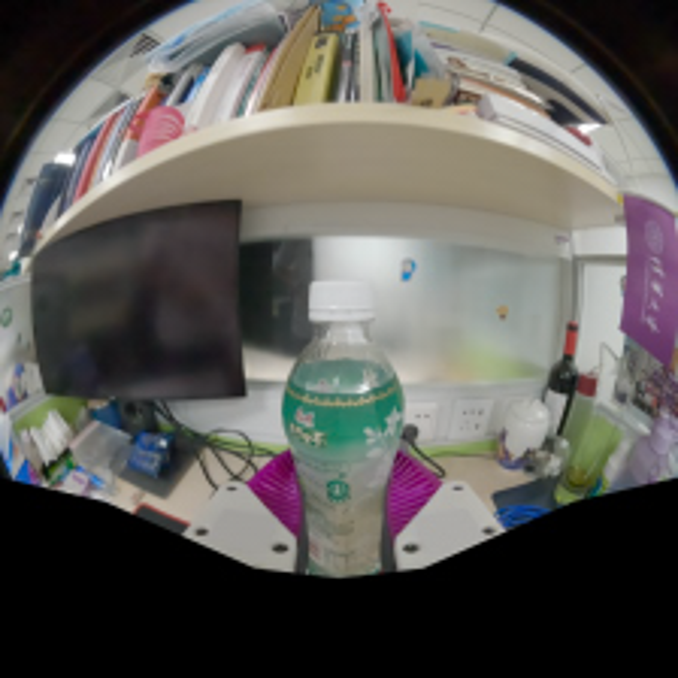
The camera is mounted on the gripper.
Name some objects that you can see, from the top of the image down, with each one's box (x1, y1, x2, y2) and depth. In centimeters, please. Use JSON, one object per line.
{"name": "white power outlet", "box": [451, 400, 493, 439], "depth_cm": 43.8}
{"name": "white ceramic jar", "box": [499, 400, 551, 469], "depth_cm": 34.1}
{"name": "white power outlet", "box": [406, 403, 439, 442], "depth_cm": 44.0}
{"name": "blue cable", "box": [496, 505, 548, 530], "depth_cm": 26.6}

